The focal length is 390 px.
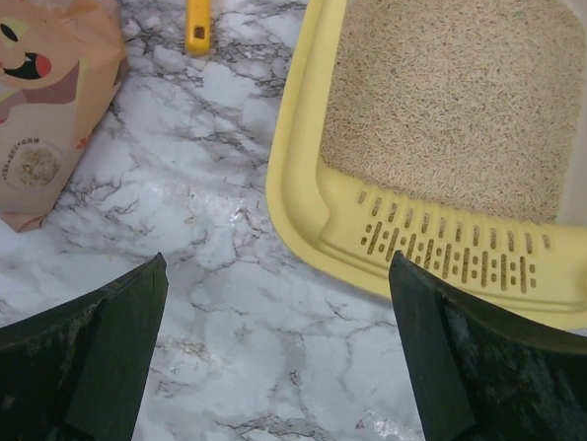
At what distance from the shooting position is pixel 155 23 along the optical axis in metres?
0.408

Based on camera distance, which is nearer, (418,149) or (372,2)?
(418,149)

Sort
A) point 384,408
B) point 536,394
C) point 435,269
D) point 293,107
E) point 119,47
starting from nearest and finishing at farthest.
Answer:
1. point 536,394
2. point 435,269
3. point 293,107
4. point 384,408
5. point 119,47

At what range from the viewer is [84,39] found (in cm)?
33.1

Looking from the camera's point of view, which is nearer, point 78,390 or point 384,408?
point 78,390

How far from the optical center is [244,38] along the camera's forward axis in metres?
0.399

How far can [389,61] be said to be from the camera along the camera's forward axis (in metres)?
0.360

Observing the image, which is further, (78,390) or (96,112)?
(96,112)

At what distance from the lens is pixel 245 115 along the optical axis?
0.386 meters

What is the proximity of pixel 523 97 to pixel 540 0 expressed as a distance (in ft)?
0.366

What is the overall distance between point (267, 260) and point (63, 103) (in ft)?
0.737

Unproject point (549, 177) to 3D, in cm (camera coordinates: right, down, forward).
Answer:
(23.5, -4.0, 35.2)

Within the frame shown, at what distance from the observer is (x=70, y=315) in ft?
0.303

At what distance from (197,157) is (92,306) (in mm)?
299

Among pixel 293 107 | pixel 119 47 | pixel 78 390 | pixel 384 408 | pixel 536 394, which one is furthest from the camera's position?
pixel 119 47

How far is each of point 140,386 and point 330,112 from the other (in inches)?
11.80

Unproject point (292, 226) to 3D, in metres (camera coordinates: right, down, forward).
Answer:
(-0.001, 0.004, 0.283)

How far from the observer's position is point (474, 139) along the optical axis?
35.6cm

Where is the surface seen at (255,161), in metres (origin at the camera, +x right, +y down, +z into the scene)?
(-0.038, -0.058, 0.379)

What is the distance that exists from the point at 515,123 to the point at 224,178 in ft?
0.912

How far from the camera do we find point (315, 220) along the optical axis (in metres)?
0.264

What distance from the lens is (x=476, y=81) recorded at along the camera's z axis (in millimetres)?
351

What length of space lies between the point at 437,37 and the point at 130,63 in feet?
1.018
